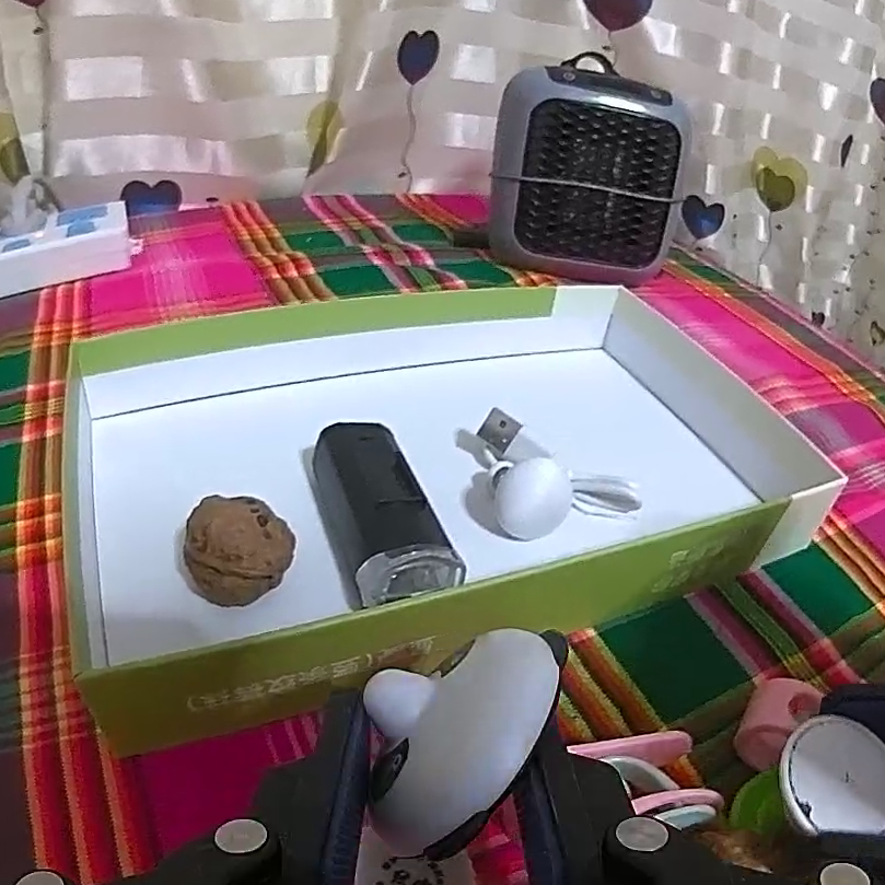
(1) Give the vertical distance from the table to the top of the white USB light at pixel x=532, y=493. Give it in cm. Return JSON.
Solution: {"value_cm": 2.6}
